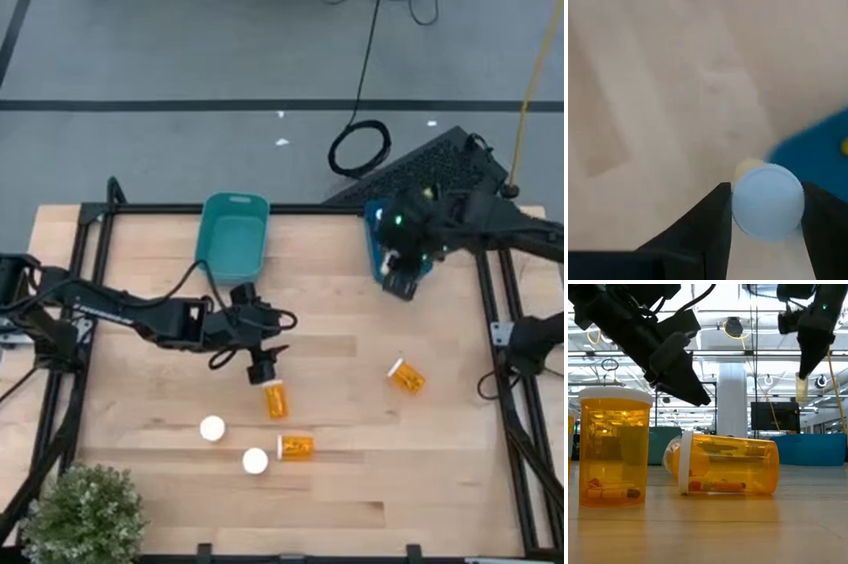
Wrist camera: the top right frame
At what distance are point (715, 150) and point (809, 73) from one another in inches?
5.07

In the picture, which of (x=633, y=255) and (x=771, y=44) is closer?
(x=633, y=255)

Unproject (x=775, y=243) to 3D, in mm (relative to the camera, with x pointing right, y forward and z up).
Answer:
(69, 282, -106)

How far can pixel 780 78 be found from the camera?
291mm

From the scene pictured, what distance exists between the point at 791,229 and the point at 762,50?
23.6 centimetres

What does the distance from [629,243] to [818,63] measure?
26.7cm

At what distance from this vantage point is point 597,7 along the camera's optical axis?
29.5cm

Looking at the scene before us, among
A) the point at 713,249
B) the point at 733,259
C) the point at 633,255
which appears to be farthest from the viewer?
the point at 733,259

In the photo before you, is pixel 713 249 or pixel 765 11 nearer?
pixel 713 249

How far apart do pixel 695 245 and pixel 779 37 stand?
279mm

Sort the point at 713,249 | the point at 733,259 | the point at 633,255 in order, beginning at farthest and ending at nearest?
the point at 733,259, the point at 713,249, the point at 633,255

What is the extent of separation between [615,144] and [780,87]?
0.176m

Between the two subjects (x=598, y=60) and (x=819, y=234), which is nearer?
(x=819, y=234)

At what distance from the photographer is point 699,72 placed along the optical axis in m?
0.292

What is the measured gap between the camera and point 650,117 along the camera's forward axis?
28.9cm

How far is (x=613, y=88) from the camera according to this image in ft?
0.955

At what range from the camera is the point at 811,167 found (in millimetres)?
286

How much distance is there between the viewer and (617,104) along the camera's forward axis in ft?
0.952

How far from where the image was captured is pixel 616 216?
28.4 cm

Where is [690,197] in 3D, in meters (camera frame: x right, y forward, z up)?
(-0.017, 0.285, -0.058)

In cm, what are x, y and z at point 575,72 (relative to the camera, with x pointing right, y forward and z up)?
(-12.9, 29.2, 6.6)

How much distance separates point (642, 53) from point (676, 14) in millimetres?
54

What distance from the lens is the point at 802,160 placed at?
0.940 ft
